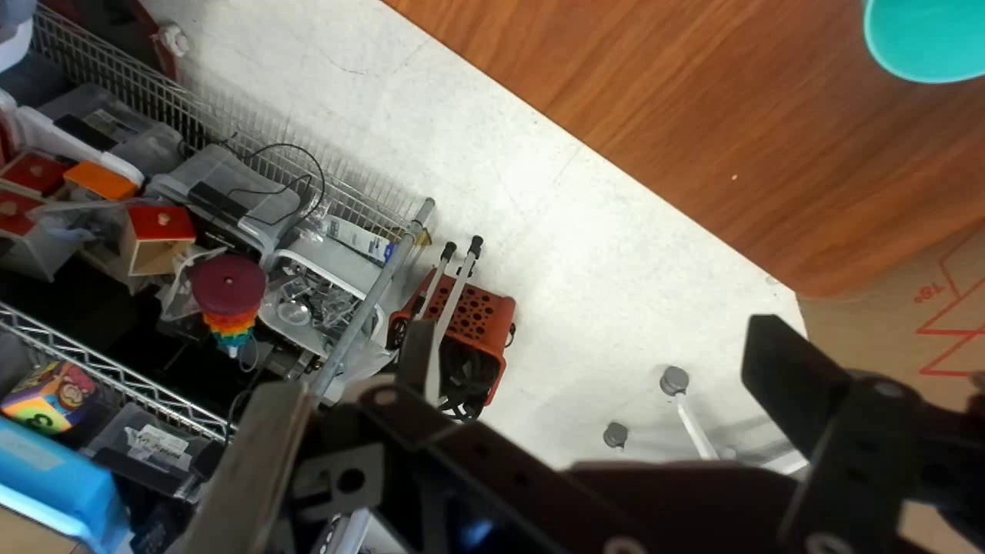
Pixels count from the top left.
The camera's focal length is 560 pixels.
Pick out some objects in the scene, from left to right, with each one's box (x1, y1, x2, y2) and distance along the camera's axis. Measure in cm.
metal wire shelf: [0, 302, 227, 441], 85.7 cm
colorful toy cube: [0, 362, 96, 435], 82.2 cm
blue plastic box: [0, 418, 129, 554], 79.0 cm
metal wire shelf: [31, 5, 420, 242], 140.3 cm
clear plastic container: [38, 83, 182, 177], 118.9 cm
clear plastic container: [82, 403, 209, 496], 86.6 cm
clear plastic container: [145, 145, 301, 265], 120.3 cm
rainbow stacking toy: [191, 255, 266, 358], 117.2 cm
orange plastic basket: [388, 269, 516, 405], 142.7 cm
cardboard box: [800, 224, 985, 554], 30.2 cm

